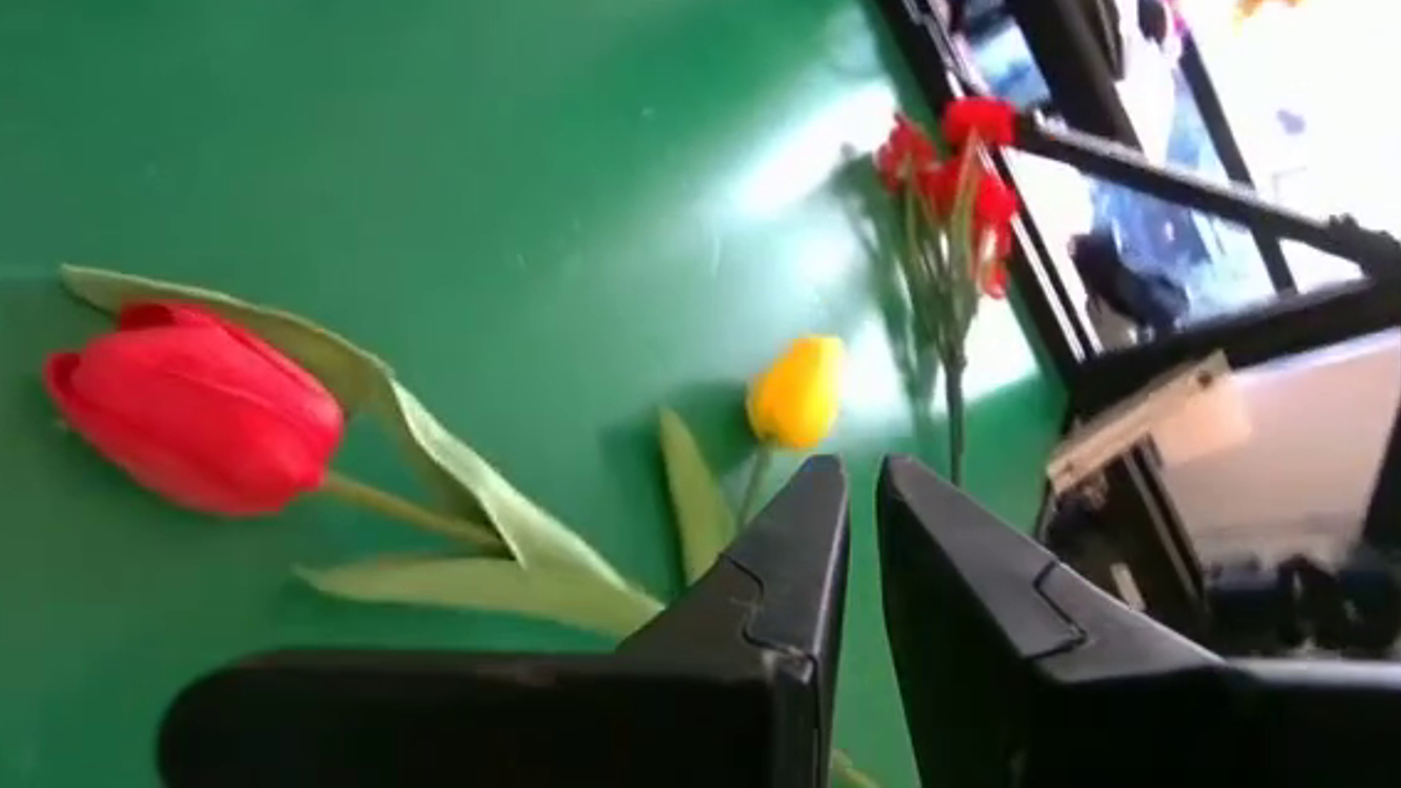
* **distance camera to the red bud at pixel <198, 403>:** 14.6 cm
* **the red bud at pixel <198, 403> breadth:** 3.3 cm
